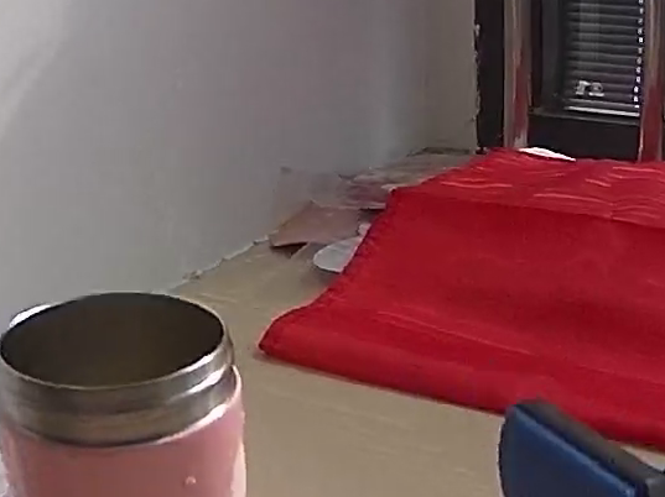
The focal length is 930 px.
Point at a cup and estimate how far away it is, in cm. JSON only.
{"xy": [113, 392], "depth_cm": 26.3}
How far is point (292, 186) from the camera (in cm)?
75.9
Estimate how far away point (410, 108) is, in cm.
93.0
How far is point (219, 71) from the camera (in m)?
0.658
